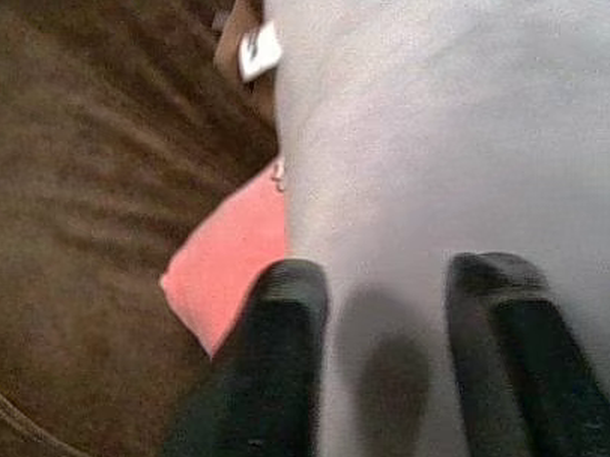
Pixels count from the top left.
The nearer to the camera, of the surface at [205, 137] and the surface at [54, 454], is the surface at [54, 454].
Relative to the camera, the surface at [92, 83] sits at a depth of 54 centimetres.
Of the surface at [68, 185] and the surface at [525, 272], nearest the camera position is the surface at [525, 272].
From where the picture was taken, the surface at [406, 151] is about 14 centimetres away.
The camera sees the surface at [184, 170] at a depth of 58 centimetres.
